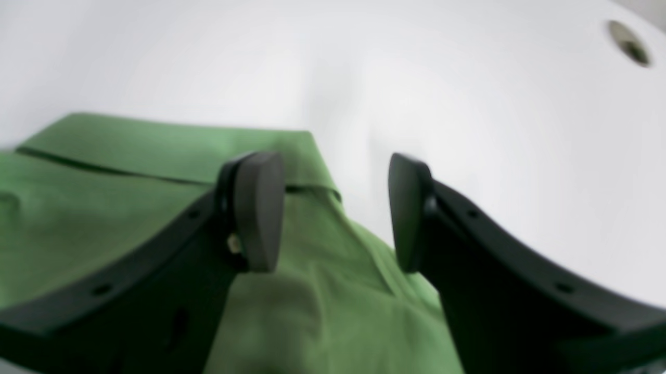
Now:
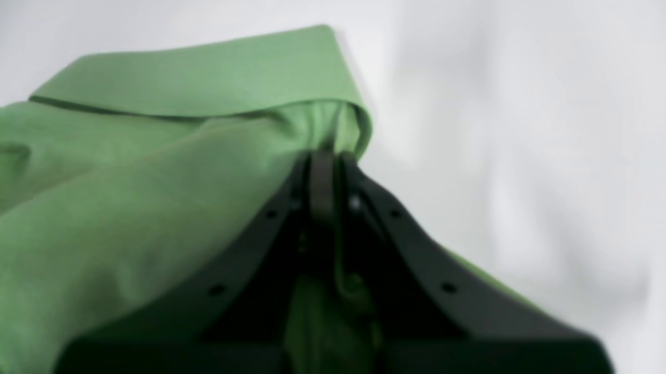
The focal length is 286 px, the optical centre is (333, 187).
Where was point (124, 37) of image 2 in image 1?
[95, 99]
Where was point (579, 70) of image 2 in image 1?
[444, 171]
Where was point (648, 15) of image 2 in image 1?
[477, 141]
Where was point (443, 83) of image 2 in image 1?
[368, 171]
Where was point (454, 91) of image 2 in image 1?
[375, 177]
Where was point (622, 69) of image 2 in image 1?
[464, 172]
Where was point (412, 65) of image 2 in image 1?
[349, 157]
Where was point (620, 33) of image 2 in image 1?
[464, 150]
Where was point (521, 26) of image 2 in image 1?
[413, 139]
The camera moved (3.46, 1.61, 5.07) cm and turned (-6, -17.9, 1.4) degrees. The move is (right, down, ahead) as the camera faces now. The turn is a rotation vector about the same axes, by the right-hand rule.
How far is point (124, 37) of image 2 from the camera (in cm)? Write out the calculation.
In image 1: (95, 99)
Lens distortion: small
With the camera's turn undone = (95, 99) rotated by (6, 17.9, -1.4) degrees = (211, 88)
Parallax in x = 211 - 124 = 87 px
Pixels from centre = 211 - 333 = -122 px
Depth = (focal length · move right - pixels from centre · move ahead) / parallax = (286 · 3.46 - (-122) · 5.07) / 87 = (989.56 - (-618.54)) / 87 = 1608.1 / 87 = 18.5 cm
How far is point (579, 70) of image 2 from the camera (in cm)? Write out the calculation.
In image 1: (444, 171)
Lens distortion: small
With the camera's turn undone = (444, 171) rotated by (6, 17.9, -1.4) degrees = (567, 129)
Parallax in y = 129 - 70 = 59 px
Pixels from centre = 129 - 187 = -58 px
Depth = (focal length · move down - pixels from centre · move ahead) / parallax = (286 · 1.61 - (-58) · 5.07) / 59 = (460.46 - (-294.06)) / 59 = 754.52 / 59 = 12.8 cm
